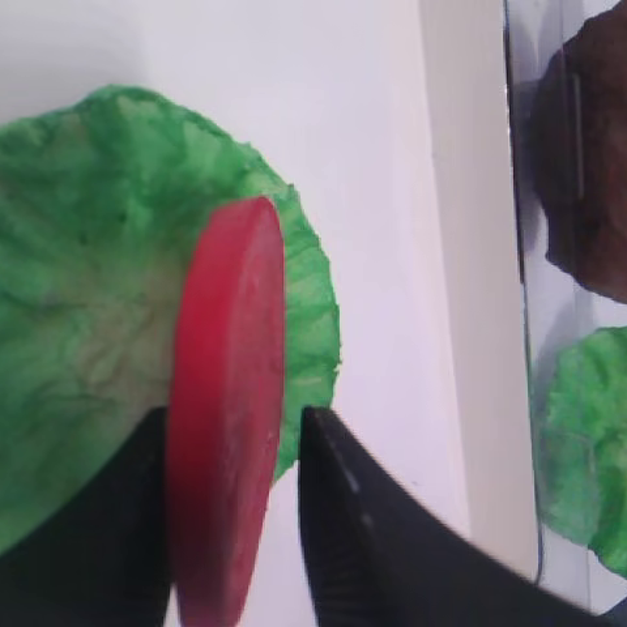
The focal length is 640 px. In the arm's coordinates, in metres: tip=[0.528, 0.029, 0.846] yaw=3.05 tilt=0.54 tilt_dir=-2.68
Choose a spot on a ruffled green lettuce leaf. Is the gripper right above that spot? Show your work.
Ruffled green lettuce leaf: pixel (16, 353)
Where the gripper would land: (169, 386)
Offset right in the image: about -0.035 m
Offset up in the image: about 0.012 m
Image right, in the arm's axes = (cos(yaw), sin(yaw)) = (cos(3.05), sin(3.05)) = (-0.996, 0.091)
Image up, in the arm's axes = (-sin(yaw), cos(yaw)) = (-0.091, -0.996)
Move = offset right * image right + offset up * image up = -0.035 * (-0.996, 0.091) + 0.012 * (-0.091, -0.996) = (0.034, -0.015) m
Target = tip + move = (0.528, 0.029) + (0.034, -0.015) = (0.562, 0.014) m
Distance to move = sqrt(0.034^2 + (-0.015)^2) = 0.037 m
Lined up (within 0.02 m)? 0.037 >= 0.02, so no
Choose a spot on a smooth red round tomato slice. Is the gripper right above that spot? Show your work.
Smooth red round tomato slice: pixel (222, 419)
Where the gripper would land: (169, 386)
Offset right in the image: about -0.018 m (measured in the arm's xy plane; from this camera angle, the point appears right of the landing spot)
Offset up in the image: about 0.012 m (measured in the arm's xy plane; from this camera angle, the point appears below the landing spot)
Image right, in the arm's axes = (cos(yaw), sin(yaw)) = (cos(3.05), sin(3.05)) = (-0.996, 0.091)
Image up, in the arm's axes = (-sin(yaw), cos(yaw)) = (-0.091, -0.996)
Move = offset right * image right + offset up * image up = -0.018 * (-0.996, 0.091) + 0.012 * (-0.091, -0.996) = (0.017, -0.014) m
Target = tip + move = (0.528, 0.029) + (0.017, -0.014) = (0.545, 0.015) m
Distance to move = sqrt(0.017^2 + (-0.014)^2) = 0.022 m
Lined up (within 0.02 m)? 0.022 >= 0.02, so no
